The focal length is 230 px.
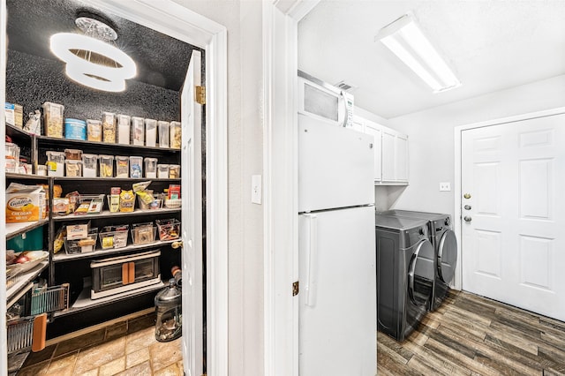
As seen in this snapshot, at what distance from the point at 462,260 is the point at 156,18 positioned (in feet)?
11.9

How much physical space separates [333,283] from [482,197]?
101 inches

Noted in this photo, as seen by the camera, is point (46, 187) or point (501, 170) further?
point (501, 170)

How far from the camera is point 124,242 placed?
2.10m

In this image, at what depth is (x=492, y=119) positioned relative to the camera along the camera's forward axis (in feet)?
8.32

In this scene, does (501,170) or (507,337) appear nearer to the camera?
(507,337)

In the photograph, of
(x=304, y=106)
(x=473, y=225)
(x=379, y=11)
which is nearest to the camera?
(x=304, y=106)

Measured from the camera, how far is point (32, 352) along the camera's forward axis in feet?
5.71

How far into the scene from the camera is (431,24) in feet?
4.76

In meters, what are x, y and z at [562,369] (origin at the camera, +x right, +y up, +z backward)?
(2.01, -1.30, -1.62)

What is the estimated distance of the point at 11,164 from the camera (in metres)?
1.34

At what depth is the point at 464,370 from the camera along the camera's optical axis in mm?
1597

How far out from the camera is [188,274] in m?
1.36

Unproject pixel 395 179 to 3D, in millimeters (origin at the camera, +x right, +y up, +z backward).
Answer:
(1439, 107, -2895)

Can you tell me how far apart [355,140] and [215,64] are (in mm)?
805

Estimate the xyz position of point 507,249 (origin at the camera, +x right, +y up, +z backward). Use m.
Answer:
(2.44, -0.67, -2.46)

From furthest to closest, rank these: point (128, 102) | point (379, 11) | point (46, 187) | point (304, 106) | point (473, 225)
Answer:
point (473, 225) > point (128, 102) > point (46, 187) > point (379, 11) > point (304, 106)

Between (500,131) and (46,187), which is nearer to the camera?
(46,187)

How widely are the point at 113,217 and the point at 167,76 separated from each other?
1.46 meters

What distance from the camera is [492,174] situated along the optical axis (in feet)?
8.34

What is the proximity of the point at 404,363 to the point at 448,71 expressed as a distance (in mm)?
2417

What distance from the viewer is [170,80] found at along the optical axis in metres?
2.22

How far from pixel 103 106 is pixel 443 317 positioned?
3.81 m
